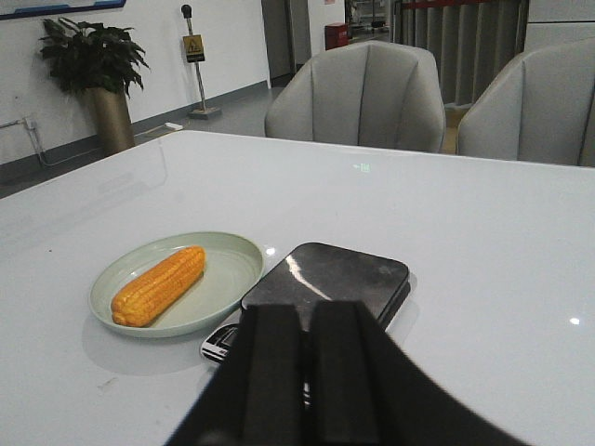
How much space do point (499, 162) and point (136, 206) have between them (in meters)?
0.641

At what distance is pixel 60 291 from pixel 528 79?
3.289 feet

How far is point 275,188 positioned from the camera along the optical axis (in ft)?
2.640

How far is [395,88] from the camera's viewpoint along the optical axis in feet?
3.827

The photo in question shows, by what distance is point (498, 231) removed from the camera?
60.3cm

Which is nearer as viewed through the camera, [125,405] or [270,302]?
[125,405]

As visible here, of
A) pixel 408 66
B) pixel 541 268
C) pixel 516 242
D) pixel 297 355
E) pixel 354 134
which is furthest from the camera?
pixel 354 134

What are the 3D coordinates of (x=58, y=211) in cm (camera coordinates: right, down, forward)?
(-40.8, -0.2, 79.5)

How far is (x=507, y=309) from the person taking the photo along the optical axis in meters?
0.464

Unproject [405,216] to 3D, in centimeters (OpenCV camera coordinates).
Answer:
(16.2, 0.5, 66.7)

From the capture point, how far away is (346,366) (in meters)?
0.089

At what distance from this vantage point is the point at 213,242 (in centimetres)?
60.5

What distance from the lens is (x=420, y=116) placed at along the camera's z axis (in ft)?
3.559

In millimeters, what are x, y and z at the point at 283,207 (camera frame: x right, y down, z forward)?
(-19, -7, 731)

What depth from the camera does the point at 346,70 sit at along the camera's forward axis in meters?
1.245

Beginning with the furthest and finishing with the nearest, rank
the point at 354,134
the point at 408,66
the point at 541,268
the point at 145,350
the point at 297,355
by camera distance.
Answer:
the point at 354,134 > the point at 408,66 > the point at 541,268 > the point at 145,350 > the point at 297,355

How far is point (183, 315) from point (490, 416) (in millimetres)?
304

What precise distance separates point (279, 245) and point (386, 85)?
725 millimetres

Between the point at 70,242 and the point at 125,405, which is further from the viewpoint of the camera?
the point at 70,242

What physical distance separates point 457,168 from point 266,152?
0.396 m

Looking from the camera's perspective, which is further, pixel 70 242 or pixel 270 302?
pixel 70 242

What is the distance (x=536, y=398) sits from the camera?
1.207 feet

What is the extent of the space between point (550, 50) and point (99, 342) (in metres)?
1.059
